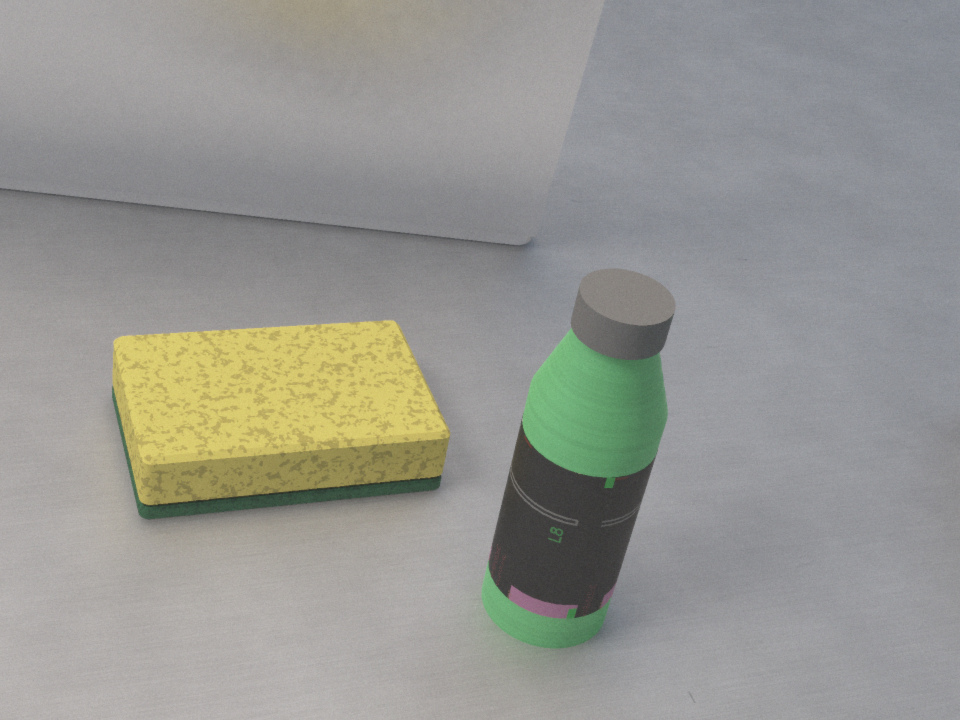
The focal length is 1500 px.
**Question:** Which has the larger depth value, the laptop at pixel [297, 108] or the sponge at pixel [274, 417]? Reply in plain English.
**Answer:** My answer is the laptop.

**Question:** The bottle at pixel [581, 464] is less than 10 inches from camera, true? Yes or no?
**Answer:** no

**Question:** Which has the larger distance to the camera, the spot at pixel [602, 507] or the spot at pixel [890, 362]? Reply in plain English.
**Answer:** Farther: the spot at pixel [890, 362]

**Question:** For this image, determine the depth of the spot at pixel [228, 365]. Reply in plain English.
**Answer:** It's about 22.2 inches away.

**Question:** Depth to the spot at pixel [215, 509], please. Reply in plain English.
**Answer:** Looks like 21.2 inches.

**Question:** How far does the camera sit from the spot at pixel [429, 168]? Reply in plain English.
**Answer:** 26.8 inches or so.

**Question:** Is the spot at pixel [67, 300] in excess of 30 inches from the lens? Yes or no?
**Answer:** no

